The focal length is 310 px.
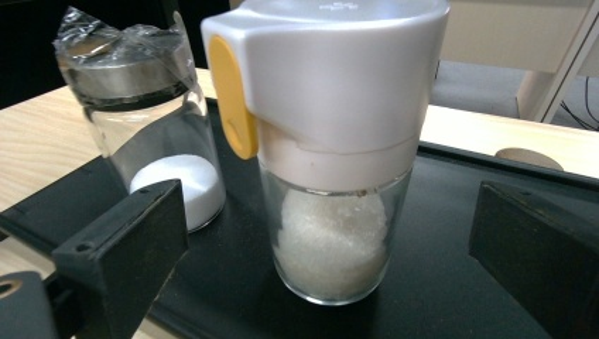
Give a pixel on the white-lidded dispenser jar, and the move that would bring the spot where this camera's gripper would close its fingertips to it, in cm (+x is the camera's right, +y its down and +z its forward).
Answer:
[332, 141], offset (0.0, -1.4, -2.8)

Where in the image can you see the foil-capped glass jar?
[149,127]

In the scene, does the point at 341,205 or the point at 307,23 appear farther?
the point at 341,205

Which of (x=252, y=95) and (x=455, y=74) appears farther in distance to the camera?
(x=455, y=74)

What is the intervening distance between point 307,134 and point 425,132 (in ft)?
0.823

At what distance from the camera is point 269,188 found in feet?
0.374

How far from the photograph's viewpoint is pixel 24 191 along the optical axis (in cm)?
24.2

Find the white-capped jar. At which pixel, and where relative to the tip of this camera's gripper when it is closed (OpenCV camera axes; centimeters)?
[332, 163], offset (0.1, -0.8, -2.3)

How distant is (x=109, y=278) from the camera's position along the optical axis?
5.1cm

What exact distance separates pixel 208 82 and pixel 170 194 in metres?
0.372

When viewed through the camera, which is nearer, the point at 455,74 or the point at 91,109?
the point at 91,109

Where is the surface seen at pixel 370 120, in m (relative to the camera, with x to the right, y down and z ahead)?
(0.019, -0.013, 0.081)

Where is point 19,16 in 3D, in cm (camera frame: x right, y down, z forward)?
(-66.8, -36.6, 73.1)

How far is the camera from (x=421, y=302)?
0.152m

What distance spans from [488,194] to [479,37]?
1465 millimetres

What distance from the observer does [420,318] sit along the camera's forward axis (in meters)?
0.146

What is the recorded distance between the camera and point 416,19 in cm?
7.1

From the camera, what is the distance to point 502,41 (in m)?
1.232

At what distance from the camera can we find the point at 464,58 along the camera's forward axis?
1.327 meters

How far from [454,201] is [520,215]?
136 mm
